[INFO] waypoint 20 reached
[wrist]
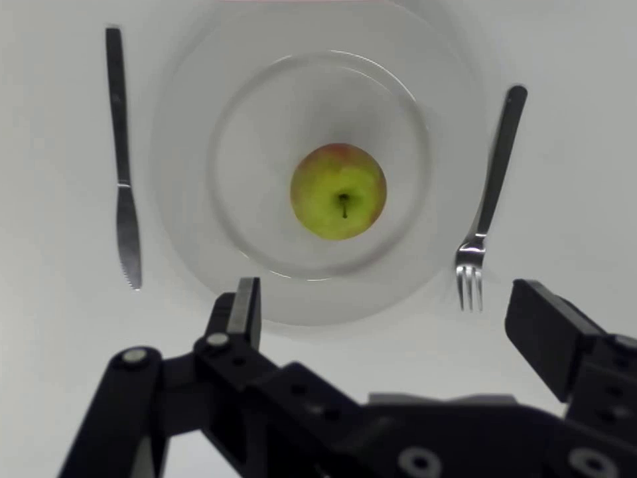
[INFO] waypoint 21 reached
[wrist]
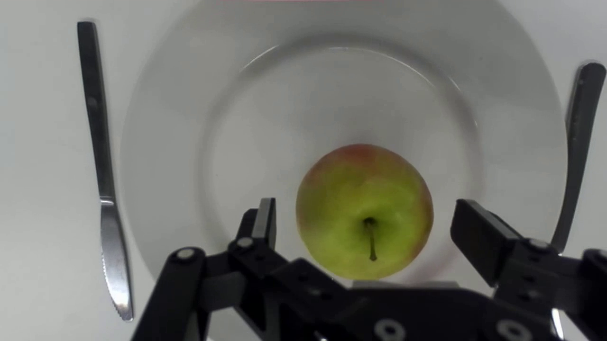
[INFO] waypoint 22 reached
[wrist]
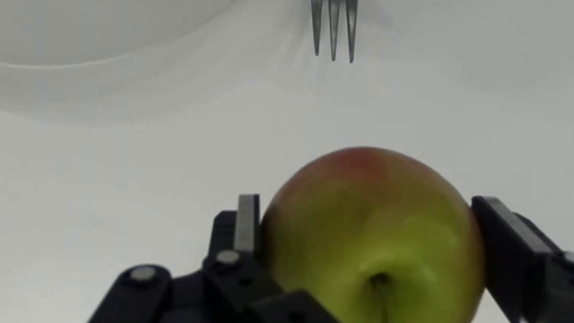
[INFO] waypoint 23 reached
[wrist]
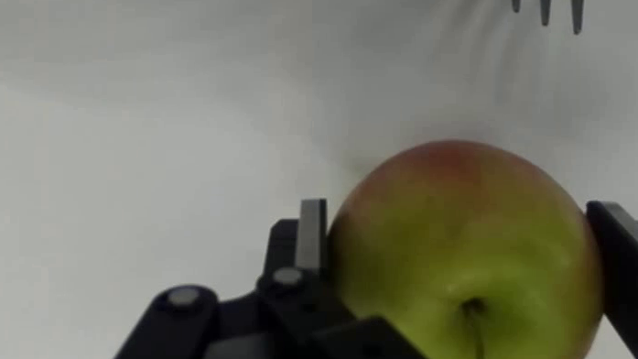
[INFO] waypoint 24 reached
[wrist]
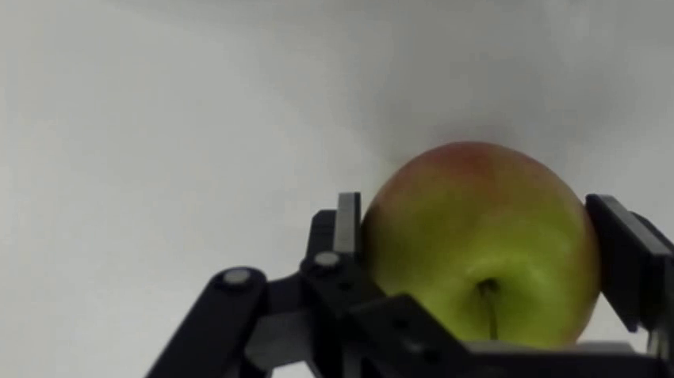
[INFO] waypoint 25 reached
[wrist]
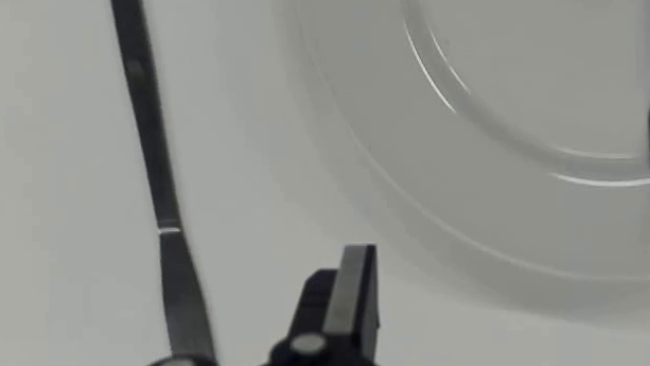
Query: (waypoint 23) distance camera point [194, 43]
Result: Maybe 17.9 cm.
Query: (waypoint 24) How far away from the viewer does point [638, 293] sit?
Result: Close to 13.1 cm.
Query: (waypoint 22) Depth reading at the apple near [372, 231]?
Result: It's about 13.7 cm away.
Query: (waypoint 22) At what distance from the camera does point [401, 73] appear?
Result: 27.5 cm or so.
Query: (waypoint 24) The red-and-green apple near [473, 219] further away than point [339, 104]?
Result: No
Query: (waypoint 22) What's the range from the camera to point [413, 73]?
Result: It's roughly 27.6 cm from the lens.
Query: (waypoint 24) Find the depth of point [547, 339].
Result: Roughly 13.9 cm from the viewpoint.
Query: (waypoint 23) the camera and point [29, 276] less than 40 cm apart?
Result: Yes
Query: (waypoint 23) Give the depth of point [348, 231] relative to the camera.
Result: The camera is 14.9 cm from point [348, 231].
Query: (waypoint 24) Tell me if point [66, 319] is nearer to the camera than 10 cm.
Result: No
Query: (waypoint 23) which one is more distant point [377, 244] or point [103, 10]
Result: Point [103, 10] sits farther back.
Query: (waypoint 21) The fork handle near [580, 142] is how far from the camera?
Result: It's roughly 20.7 cm from the lens.
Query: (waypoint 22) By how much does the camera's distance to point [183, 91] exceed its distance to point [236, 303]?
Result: Just about 15.5 cm.
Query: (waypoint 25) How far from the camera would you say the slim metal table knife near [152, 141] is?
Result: The camera is 30.7 cm from the slim metal table knife near [152, 141].
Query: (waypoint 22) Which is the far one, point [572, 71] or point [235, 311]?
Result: Looks like point [572, 71].
